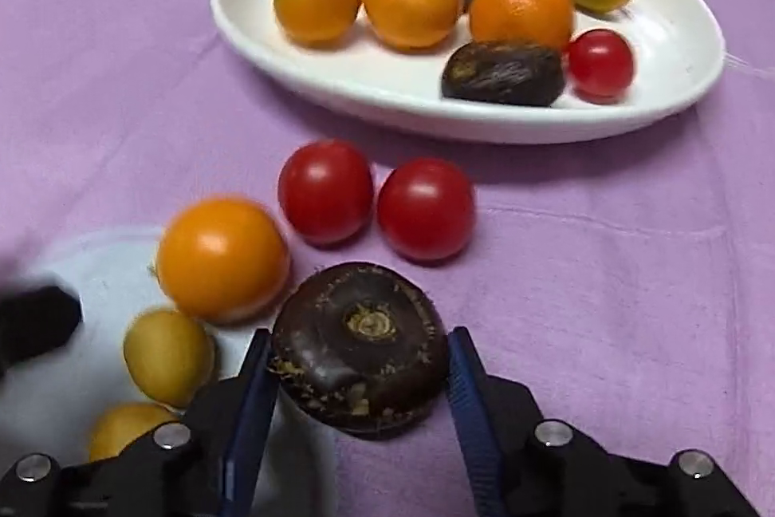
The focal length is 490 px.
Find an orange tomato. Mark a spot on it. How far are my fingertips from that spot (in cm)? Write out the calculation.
Where the fingertips would meet: pixel (370, 354), depth ≈ 12.9 cm
Orange tomato: pixel (222, 260), depth ≈ 11.9 cm
Forward = object depth − fingertip depth = 11.9 − 12.9 = -1.0 cm
Right of the fingertips ≈ -3.7 cm
Down from the fingertips ≈ -2.6 cm
Straight-line distance = √(forward² + right² + down²) = √((-1.0)² + (-3.7)² + (-2.6)²) = 4.6 cm
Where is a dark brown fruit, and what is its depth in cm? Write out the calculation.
Position in the image: (360, 339)
Opposite edges: (292, 294), (429, 405)
Size in the image = √((429 − 292)² + (405 − 294)²) = 176 px
Physical size ≈ 4.2 cm
Depth = focal length × physical size ÷ size in the image = 490 × 4.2 ÷ 176 = 11.7 cm
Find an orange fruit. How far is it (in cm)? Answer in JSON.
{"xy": [413, 1], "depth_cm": 18.7}
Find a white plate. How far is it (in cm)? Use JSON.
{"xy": [670, 26], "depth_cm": 21.2}
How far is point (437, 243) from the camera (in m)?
0.138
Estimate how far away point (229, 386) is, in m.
0.096
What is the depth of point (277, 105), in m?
0.198
